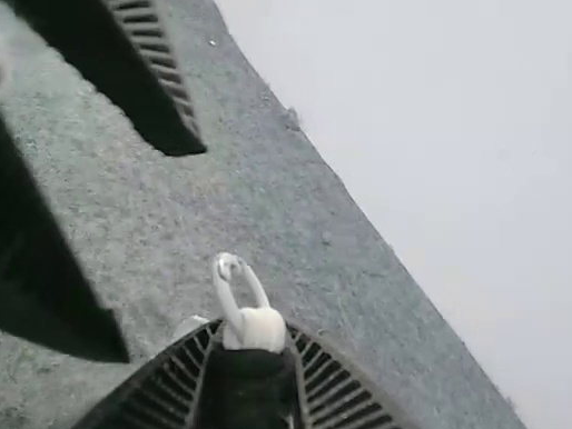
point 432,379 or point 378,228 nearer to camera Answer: Point 432,379
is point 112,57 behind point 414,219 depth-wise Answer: No
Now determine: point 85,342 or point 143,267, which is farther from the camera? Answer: Point 143,267
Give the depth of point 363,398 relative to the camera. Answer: ~9.4cm
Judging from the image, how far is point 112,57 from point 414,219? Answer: ~48.9cm
